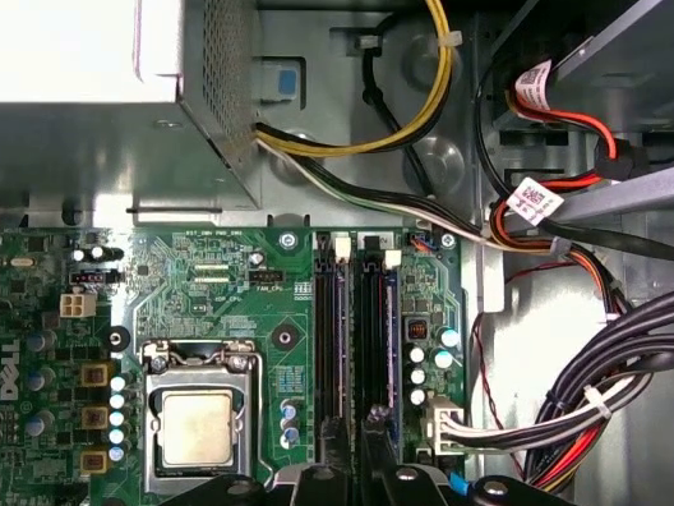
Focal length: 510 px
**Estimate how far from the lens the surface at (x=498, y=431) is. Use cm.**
19.0 cm

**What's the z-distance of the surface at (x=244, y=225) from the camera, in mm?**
235 mm

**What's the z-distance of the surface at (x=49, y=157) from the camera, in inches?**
5.0 in

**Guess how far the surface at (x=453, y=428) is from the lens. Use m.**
0.202 m

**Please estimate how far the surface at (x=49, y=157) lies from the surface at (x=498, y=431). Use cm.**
17.4 cm

